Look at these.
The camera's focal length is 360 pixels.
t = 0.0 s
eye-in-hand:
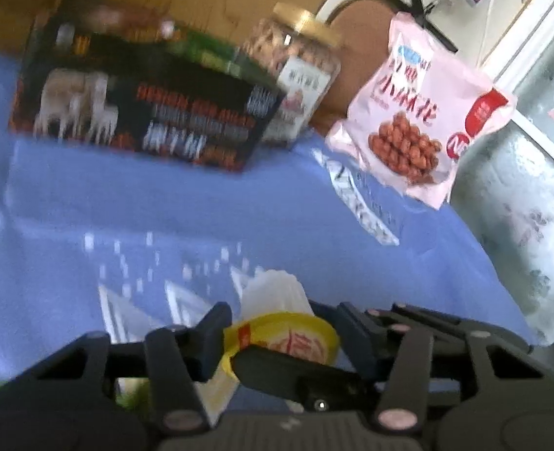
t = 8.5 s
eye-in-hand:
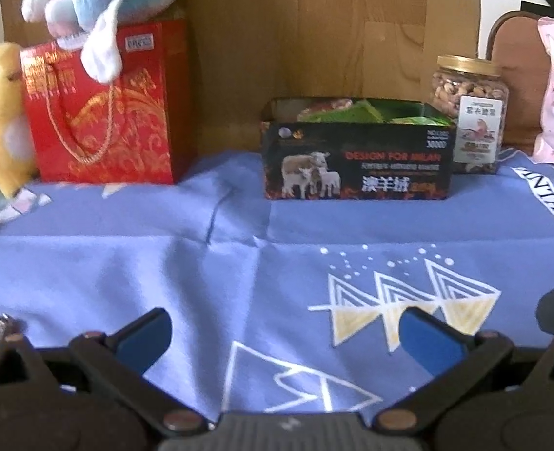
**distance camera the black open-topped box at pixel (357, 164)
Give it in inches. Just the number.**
14.2

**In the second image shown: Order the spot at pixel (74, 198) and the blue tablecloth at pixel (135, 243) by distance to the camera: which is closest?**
blue tablecloth at pixel (135, 243)

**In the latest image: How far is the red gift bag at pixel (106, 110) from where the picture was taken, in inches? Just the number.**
15.2

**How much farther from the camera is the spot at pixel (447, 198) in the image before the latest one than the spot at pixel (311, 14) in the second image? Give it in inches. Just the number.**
6.9

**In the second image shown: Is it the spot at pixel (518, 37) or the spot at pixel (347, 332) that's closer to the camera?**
spot at pixel (347, 332)

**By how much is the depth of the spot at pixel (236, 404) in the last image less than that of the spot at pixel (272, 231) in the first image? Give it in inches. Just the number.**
3.5

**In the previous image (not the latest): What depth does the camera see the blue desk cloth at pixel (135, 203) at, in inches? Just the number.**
8.5

